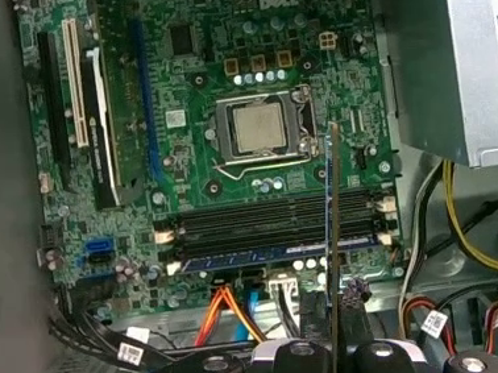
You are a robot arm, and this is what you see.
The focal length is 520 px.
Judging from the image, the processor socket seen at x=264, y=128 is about 6.5 centimeters long.
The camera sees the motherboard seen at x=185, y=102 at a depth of 35.9 centimeters.
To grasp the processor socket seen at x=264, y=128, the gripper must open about 4.5 centimeters.
